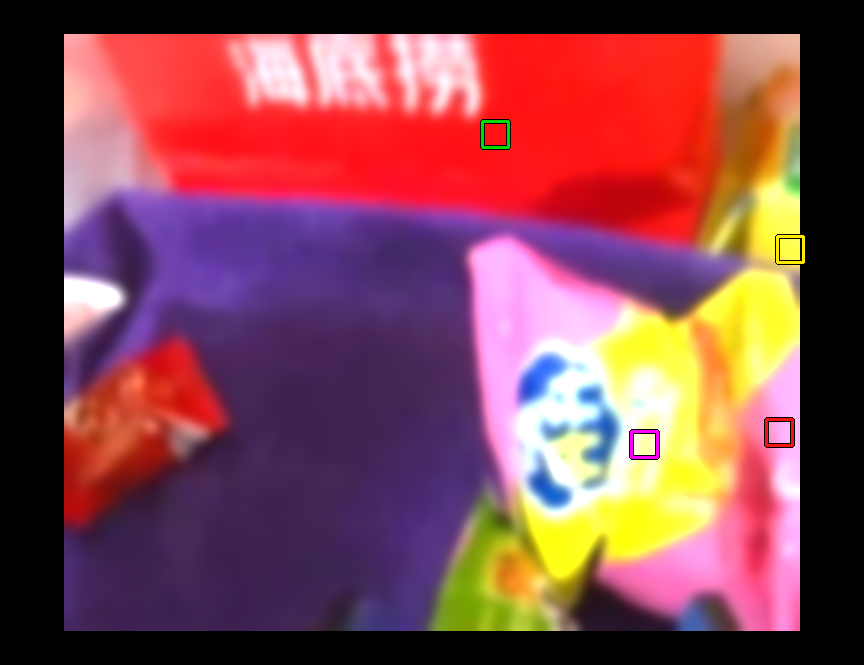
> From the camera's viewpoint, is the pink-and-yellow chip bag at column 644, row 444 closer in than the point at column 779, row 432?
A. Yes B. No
A
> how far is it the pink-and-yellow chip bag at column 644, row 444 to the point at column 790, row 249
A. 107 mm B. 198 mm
A
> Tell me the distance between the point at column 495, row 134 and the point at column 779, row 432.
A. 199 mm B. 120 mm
B
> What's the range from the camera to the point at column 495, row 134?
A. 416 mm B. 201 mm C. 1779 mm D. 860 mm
B
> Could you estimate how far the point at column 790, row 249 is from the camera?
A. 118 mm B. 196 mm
B
